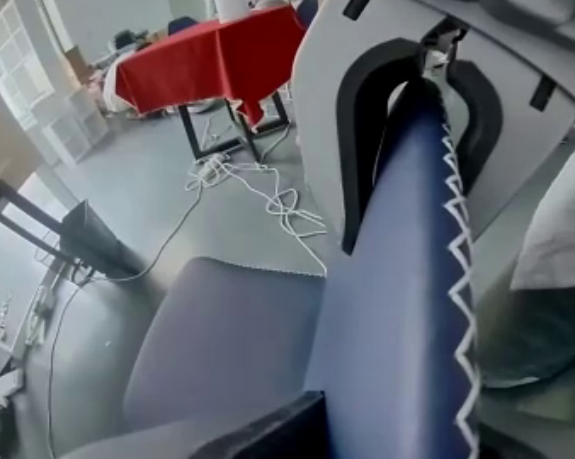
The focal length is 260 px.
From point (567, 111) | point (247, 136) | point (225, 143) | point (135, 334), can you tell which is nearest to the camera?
point (567, 111)

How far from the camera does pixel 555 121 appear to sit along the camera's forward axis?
0.169 ft

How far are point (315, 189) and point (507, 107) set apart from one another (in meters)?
0.079

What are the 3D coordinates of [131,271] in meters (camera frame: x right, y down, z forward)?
(-0.798, 0.190, 1.277)

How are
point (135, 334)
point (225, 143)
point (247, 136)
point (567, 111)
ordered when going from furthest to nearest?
point (225, 143) → point (247, 136) → point (135, 334) → point (567, 111)

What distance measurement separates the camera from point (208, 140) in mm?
1920

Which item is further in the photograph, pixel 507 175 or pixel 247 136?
pixel 247 136

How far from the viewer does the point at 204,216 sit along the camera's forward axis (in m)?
1.373

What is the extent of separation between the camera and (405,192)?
0.267 ft

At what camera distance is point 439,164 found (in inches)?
3.04

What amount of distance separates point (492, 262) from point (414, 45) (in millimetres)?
1115

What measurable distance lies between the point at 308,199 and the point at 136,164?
156.9 cm

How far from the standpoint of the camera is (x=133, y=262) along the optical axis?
1323mm

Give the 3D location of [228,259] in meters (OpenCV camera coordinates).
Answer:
(-0.261, 0.128, 1.161)

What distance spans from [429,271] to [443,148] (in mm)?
53

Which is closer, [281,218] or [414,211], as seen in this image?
[414,211]

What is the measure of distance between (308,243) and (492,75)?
1.033 m

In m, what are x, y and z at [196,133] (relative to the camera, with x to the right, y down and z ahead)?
(-0.731, -0.752, 2.044)

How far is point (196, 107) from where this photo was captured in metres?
2.318

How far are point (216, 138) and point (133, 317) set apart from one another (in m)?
1.309

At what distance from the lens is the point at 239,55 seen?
0.981m

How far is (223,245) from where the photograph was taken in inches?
47.93

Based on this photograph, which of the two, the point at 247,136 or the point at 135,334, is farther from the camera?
the point at 247,136
